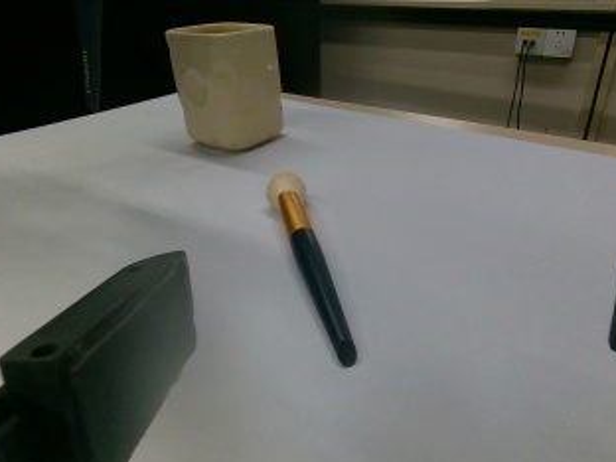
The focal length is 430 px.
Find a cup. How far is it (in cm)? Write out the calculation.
Location: (226, 62)
Opposite edges: (178, 92), (278, 81)
Apparent size = sqrt((278 - 178)^2 + (92 - 81)^2) = 101 px
Physical size ≈ 9.5 cm
Depth = focal length * physical size / apparent size = 430 * 9.5 / 101 = 40.4 cm
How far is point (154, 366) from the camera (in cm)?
7.6
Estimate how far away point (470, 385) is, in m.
0.18
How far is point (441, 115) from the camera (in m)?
1.62
